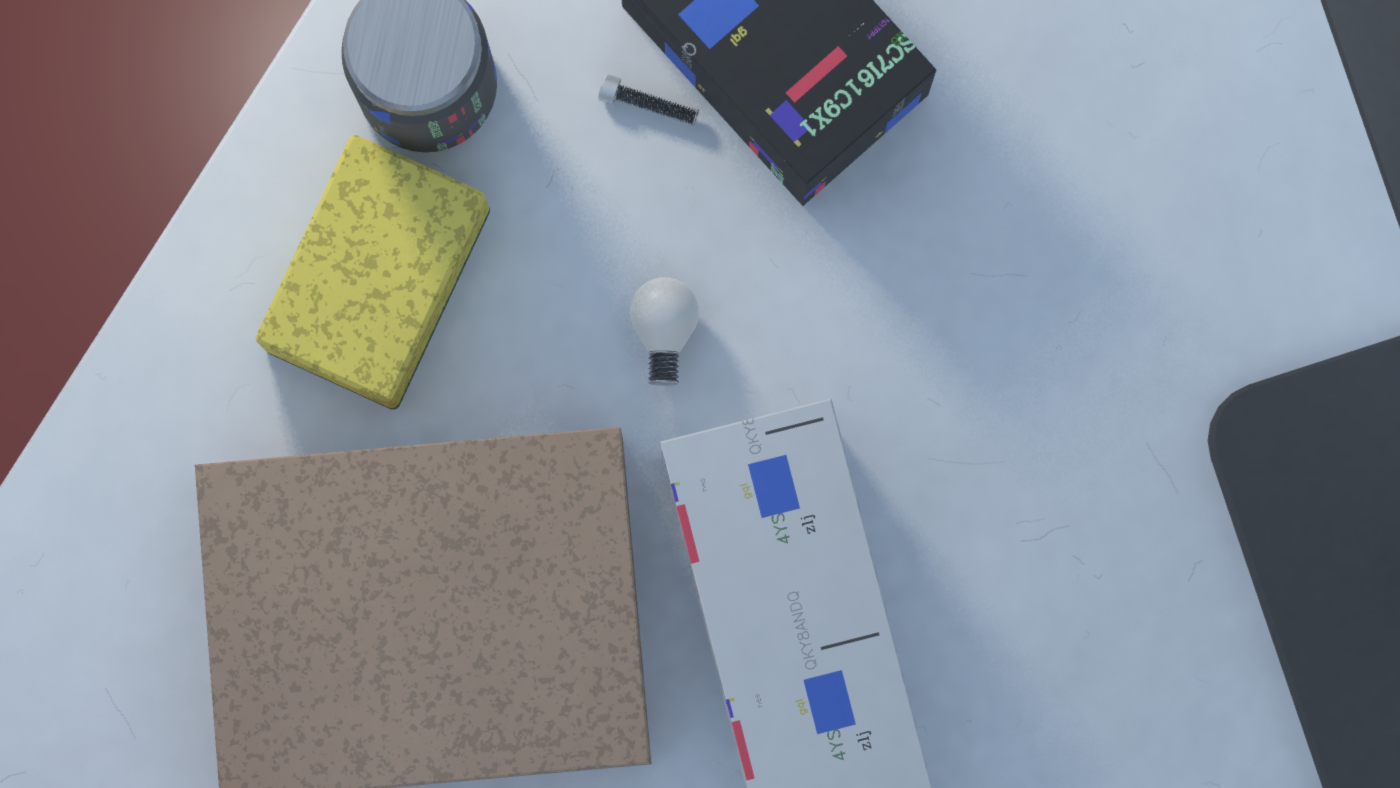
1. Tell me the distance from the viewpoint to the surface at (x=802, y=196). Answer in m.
Roughly 1.62 m.
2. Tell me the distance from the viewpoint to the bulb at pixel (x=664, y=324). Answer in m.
Roughly 1.61 m.
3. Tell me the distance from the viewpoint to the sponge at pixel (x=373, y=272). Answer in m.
Roughly 1.60 m.
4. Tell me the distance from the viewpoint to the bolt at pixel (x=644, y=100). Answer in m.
Roughly 1.64 m.
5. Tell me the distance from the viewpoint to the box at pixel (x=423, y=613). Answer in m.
Roughly 1.57 m.
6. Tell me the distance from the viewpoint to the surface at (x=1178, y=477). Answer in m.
Roughly 1.63 m.
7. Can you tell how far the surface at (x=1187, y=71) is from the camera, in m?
Roughly 1.65 m.
